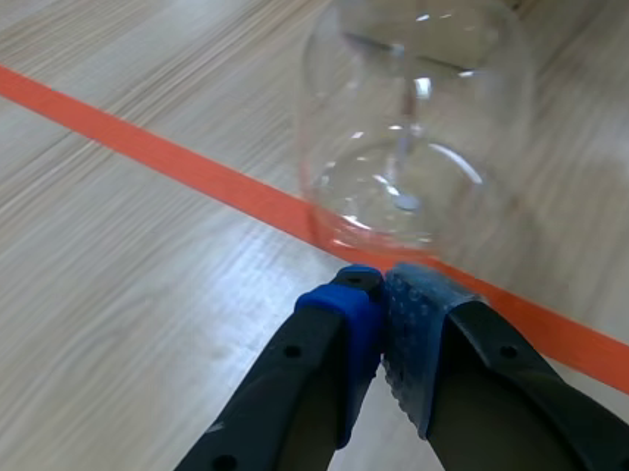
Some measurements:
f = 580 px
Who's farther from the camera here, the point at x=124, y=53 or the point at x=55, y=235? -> the point at x=124, y=53
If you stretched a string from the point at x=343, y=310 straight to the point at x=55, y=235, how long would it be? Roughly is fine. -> roughly 20 centimetres
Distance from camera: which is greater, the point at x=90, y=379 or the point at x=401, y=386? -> the point at x=90, y=379
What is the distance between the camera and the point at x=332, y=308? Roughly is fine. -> roughly 11 centimetres
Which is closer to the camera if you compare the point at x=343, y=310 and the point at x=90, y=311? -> the point at x=343, y=310
